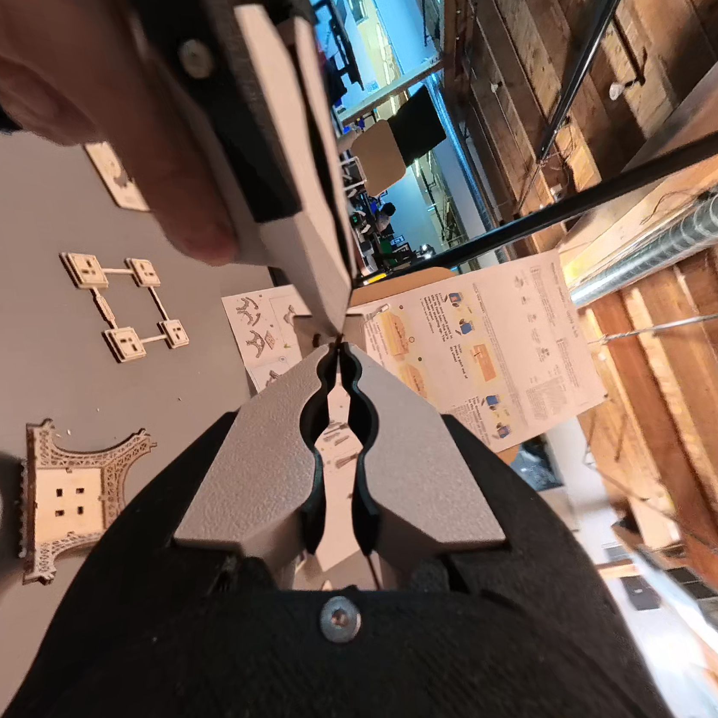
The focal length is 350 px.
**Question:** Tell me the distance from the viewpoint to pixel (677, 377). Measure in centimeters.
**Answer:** 386 cm

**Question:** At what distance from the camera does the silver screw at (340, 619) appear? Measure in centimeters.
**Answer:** 5 cm

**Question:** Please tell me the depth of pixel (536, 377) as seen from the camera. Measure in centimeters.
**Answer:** 60 cm

